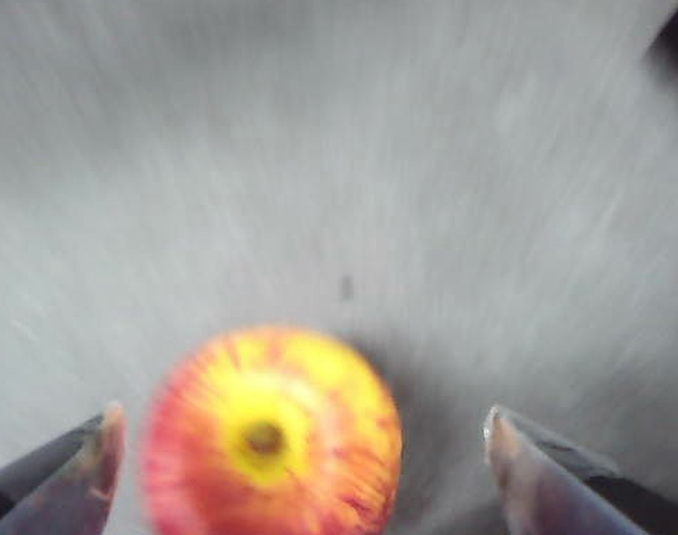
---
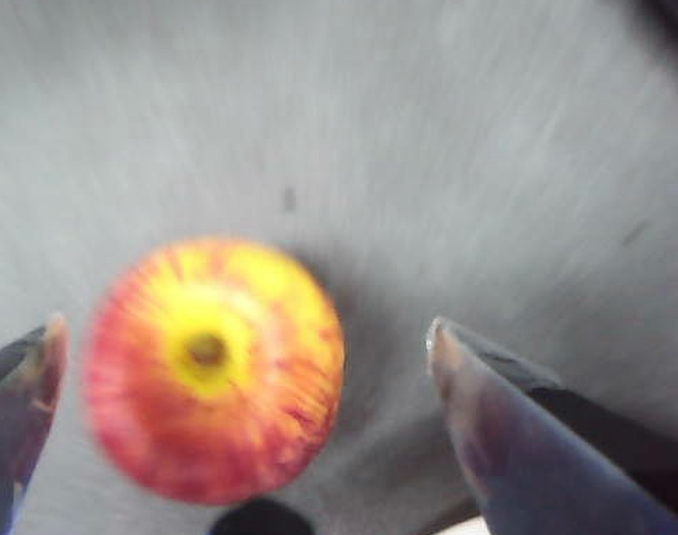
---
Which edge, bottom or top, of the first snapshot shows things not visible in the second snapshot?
Top

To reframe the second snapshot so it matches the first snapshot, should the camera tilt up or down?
Up

